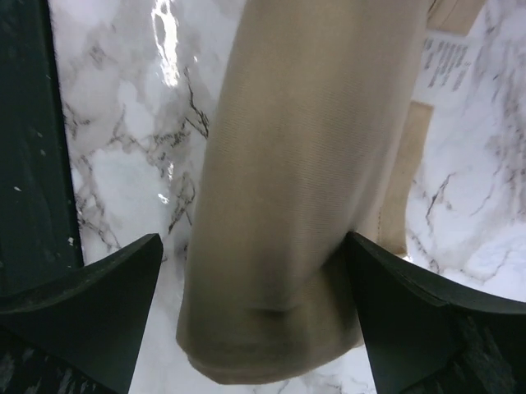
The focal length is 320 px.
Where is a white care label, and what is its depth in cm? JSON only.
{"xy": [449, 55], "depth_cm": 15.6}
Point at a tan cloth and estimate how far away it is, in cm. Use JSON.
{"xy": [306, 135], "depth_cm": 10.6}
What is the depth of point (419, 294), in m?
0.081
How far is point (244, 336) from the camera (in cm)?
12.7
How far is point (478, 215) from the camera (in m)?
0.176
